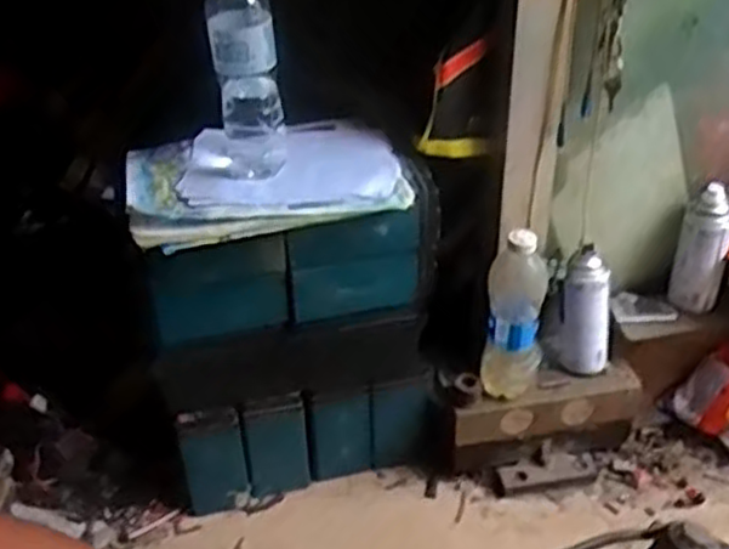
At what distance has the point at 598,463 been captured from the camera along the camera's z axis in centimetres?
114.5

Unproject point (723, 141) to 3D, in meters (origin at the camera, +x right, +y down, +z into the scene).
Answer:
(0.441, -0.163, 1.087)

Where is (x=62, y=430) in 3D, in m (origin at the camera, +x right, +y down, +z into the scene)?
(-0.365, 0.189, 1.040)

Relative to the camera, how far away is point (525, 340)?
3.425ft

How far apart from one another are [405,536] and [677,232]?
52.0 centimetres

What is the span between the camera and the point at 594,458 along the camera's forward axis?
114.9 cm

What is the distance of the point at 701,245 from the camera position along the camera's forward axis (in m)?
1.10

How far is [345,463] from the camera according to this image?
1.13m

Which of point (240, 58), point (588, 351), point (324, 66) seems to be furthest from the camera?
point (324, 66)

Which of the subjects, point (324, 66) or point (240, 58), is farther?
point (324, 66)

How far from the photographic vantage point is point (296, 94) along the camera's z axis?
1.56 metres

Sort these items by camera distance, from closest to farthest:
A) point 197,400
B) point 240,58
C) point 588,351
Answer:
point 240,58 < point 197,400 < point 588,351

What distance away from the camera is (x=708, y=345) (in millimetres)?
1188

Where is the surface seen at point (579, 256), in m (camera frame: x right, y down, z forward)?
(0.265, -0.022, 1.084)

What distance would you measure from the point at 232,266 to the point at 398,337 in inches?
9.09

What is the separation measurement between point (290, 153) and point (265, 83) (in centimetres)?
10.0

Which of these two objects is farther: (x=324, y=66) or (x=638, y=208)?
(x=324, y=66)

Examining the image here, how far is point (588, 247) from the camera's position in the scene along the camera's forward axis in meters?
1.08

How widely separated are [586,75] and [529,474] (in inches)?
19.80

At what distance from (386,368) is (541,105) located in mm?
355

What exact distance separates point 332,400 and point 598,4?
21.08 inches

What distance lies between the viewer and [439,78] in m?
0.94
